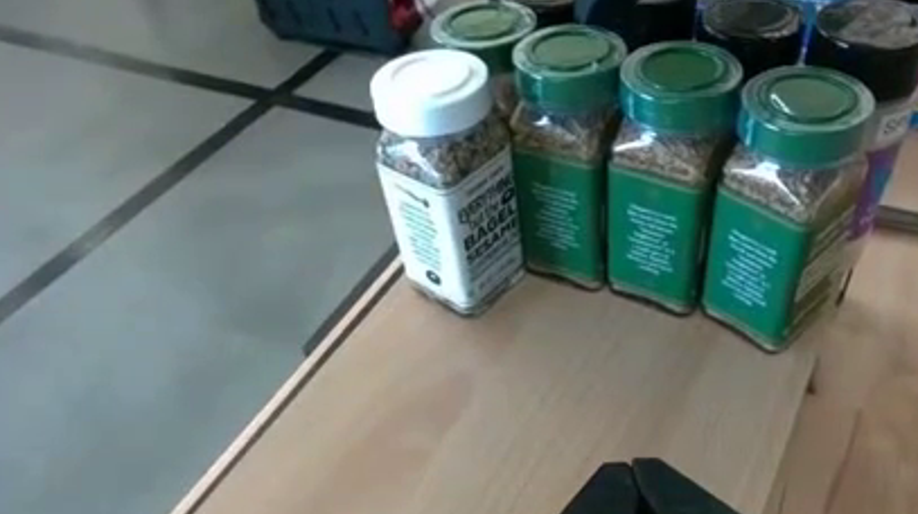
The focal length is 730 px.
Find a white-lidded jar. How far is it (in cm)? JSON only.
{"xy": [443, 152], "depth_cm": 27.4}
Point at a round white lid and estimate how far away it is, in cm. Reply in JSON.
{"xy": [431, 84], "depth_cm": 26.8}
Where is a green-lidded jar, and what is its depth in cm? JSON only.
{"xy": [792, 174], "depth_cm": 25.4}
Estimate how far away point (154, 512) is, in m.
1.255
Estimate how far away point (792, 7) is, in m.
0.294
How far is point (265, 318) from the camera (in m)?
1.552
